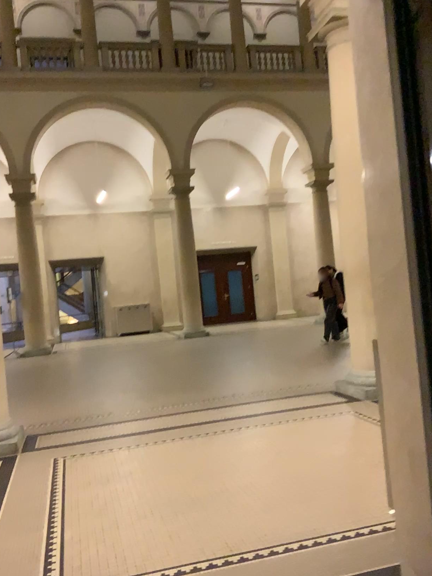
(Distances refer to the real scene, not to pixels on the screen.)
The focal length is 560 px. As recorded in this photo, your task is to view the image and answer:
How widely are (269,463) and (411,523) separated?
1774 mm

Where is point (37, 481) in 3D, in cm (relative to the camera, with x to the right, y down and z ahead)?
(-130, 142, 410)

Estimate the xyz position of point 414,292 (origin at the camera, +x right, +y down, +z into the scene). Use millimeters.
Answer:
(542, 11, 1542)

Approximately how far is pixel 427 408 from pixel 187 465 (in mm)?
2892

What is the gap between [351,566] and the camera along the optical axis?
261cm

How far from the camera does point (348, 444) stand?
14.3ft

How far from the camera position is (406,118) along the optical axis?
148 cm

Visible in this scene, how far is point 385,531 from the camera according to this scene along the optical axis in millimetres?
2874

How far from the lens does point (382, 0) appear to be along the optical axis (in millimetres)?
1698

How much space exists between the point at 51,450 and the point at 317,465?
2349 millimetres

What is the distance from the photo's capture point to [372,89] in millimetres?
2069

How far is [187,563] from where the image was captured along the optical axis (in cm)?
274

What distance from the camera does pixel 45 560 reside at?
2889 mm

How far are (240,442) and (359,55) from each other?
3.40 metres

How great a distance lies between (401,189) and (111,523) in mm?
2609

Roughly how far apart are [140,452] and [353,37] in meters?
3.59

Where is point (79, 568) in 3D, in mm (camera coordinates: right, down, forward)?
(-673, 1388, 2778)

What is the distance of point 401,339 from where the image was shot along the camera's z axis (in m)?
2.20
